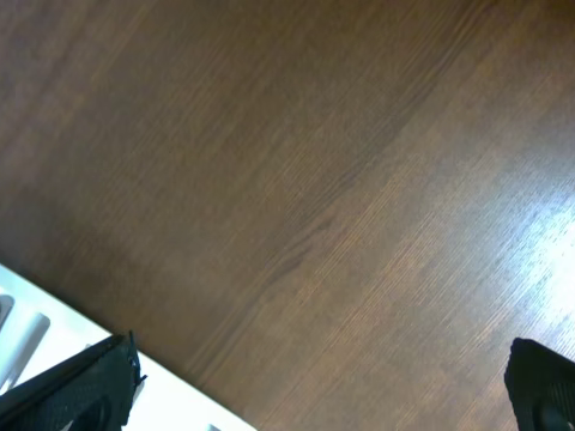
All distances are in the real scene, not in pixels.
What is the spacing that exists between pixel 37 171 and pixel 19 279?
0.11m

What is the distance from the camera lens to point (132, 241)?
0.40 m

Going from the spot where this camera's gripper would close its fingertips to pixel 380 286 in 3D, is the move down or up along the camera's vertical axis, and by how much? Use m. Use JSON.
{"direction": "down", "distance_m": 0.035}

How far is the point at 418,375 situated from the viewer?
14.61 inches

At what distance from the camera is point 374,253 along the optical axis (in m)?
0.37

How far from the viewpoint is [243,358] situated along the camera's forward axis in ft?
1.28

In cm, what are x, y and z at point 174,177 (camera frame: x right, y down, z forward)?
(-11.1, -3.8, 39.7)

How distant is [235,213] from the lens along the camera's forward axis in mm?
390

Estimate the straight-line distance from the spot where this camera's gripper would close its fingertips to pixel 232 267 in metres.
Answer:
0.30

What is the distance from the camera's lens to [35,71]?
0.41m

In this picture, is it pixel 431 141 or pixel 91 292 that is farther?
pixel 91 292

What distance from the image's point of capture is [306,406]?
38.5 centimetres

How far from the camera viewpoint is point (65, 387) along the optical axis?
0.239ft

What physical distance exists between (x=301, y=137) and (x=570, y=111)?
260mm

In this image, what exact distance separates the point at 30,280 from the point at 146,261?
12.4cm

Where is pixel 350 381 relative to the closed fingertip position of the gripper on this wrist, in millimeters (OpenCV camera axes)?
(55, 129, 285)

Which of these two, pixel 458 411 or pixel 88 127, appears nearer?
pixel 458 411

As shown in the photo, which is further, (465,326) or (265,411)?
(265,411)

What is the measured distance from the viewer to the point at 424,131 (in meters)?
0.37

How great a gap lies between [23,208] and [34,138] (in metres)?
0.07

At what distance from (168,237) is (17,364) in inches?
7.97

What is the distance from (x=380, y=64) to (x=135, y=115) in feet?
0.81

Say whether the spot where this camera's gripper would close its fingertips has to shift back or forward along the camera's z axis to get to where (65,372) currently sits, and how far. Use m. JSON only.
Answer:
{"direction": "back", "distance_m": 0.019}

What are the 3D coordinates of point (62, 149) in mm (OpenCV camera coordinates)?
(-226, -67, 410)

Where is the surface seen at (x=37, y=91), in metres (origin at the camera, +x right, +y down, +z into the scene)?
(-0.252, -0.126, 0.412)
